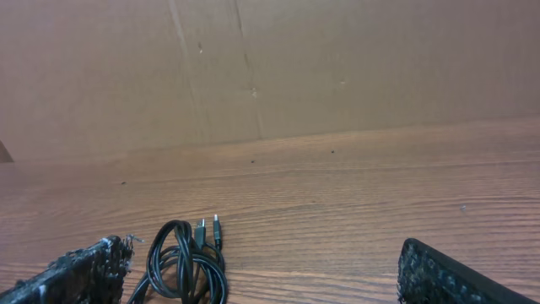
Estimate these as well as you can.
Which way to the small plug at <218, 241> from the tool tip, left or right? Left.
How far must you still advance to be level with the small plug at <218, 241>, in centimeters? About 20.1cm.
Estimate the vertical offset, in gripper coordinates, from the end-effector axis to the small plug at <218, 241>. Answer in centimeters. Down 18.1cm.
